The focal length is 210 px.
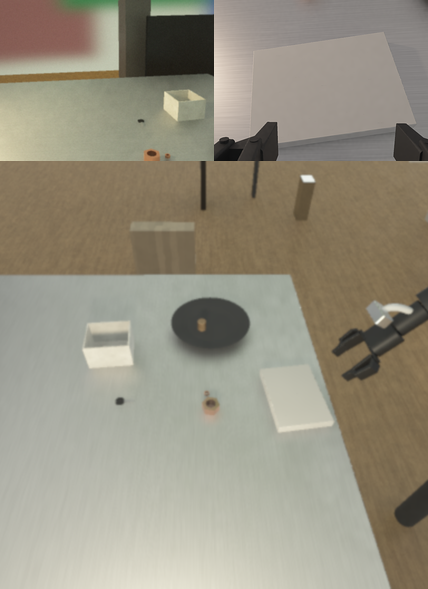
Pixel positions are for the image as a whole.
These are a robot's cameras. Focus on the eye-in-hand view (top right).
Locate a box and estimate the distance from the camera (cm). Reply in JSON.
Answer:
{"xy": [328, 90], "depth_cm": 24.9}

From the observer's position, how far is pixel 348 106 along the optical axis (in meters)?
0.237

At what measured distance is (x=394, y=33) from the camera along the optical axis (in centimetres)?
31.0

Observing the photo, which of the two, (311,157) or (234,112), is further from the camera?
(234,112)

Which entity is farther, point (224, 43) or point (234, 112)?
point (224, 43)

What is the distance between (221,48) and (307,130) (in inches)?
7.86

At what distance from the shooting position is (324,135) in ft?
0.732

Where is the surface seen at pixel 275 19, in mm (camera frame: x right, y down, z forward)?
(-76, -103, 344)

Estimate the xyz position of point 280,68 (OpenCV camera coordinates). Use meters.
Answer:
(-0.054, -0.016, 0.270)

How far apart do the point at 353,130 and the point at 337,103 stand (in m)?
0.036

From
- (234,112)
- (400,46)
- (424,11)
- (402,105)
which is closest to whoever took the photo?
(402,105)

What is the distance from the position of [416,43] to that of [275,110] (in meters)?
0.219

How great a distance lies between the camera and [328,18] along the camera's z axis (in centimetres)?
33.5

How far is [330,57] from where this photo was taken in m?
0.272

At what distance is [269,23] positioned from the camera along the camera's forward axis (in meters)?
0.340

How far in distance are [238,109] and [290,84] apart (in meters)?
0.079

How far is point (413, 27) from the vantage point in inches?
12.30

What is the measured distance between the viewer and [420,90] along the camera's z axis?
0.861 feet
